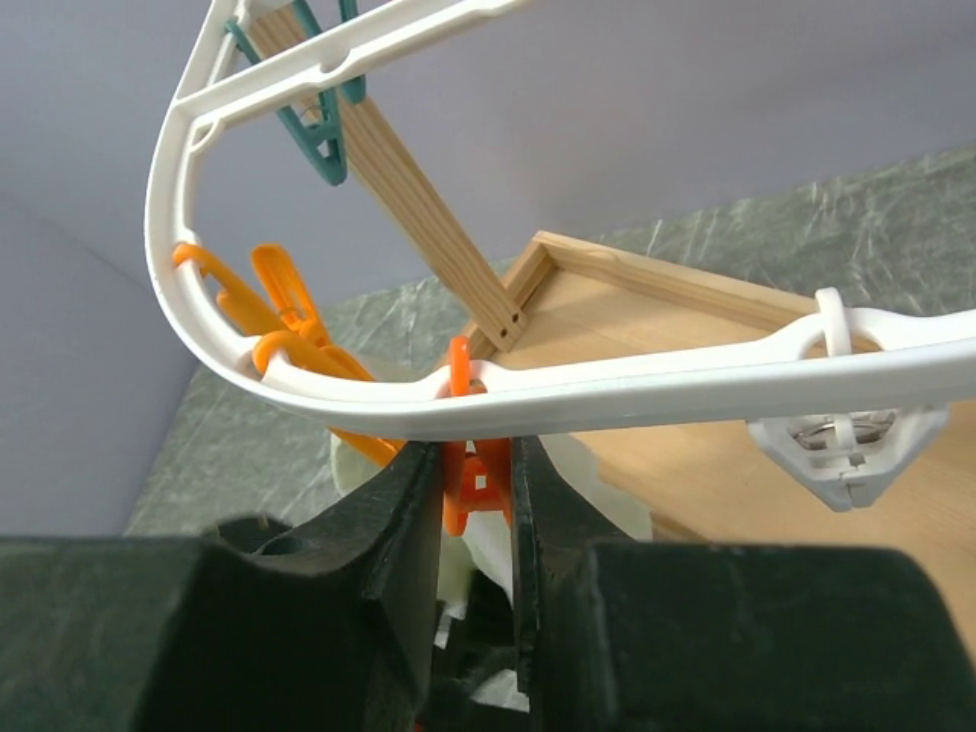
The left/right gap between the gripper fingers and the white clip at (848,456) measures 70 mm right.
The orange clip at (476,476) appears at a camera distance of 144 mm.
